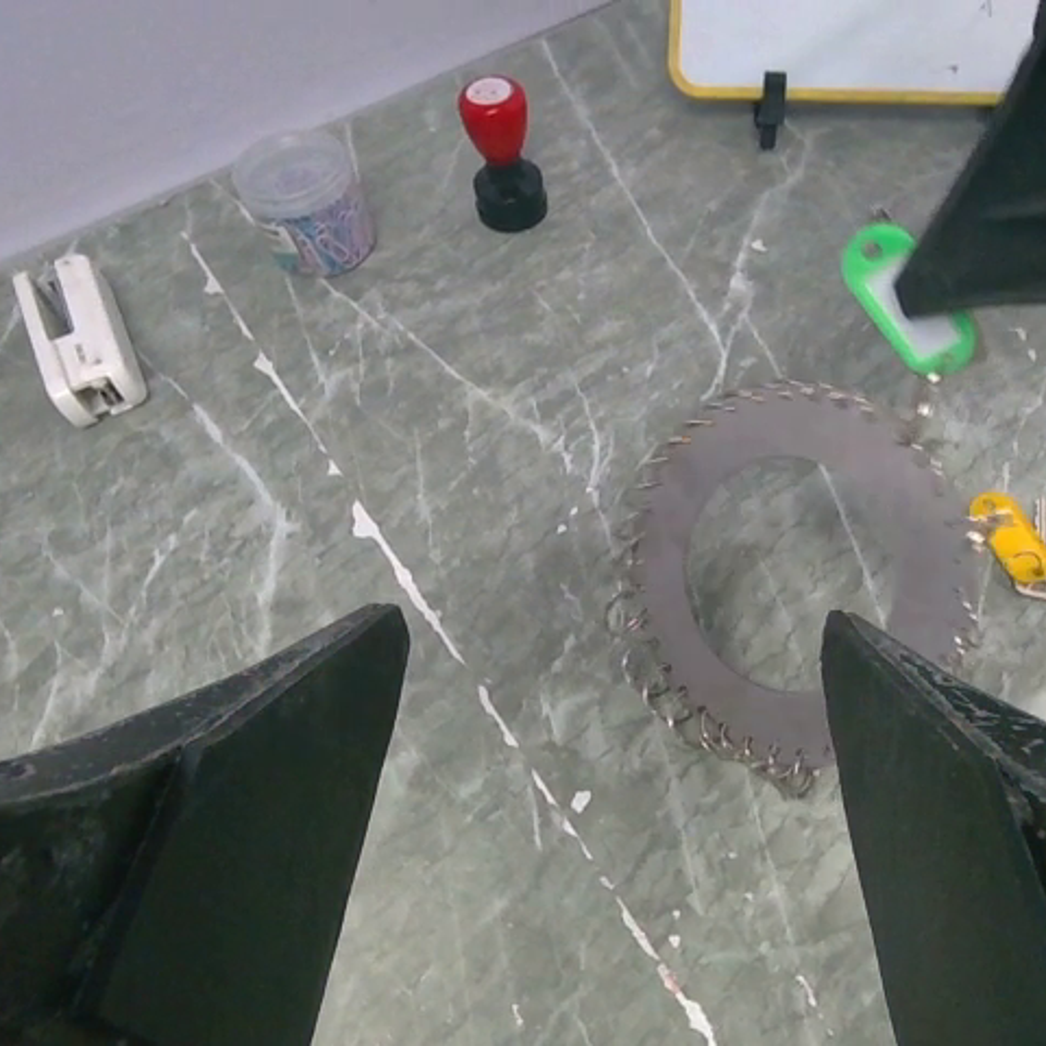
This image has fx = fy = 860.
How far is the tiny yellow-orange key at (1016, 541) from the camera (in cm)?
39.4
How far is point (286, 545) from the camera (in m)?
0.388
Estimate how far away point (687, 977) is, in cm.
29.4
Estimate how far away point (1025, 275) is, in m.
0.215
